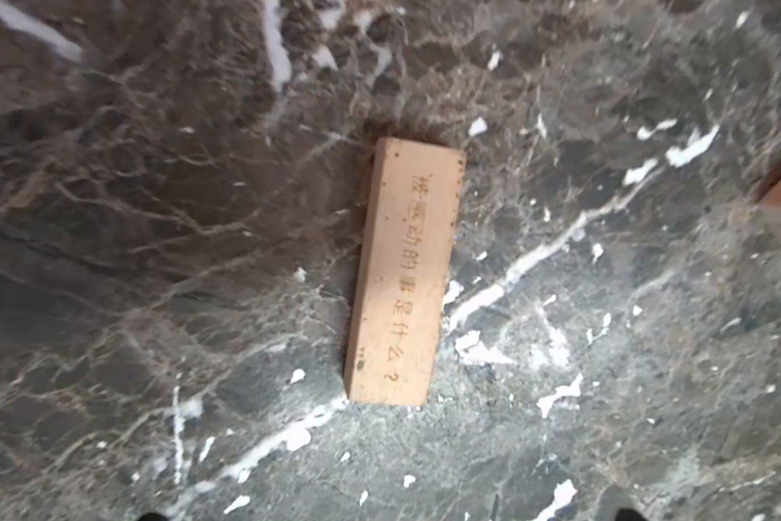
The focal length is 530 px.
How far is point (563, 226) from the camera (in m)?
0.18
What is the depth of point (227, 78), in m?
0.15
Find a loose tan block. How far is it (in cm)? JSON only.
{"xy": [402, 275], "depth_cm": 15.6}
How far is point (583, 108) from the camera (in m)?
0.17
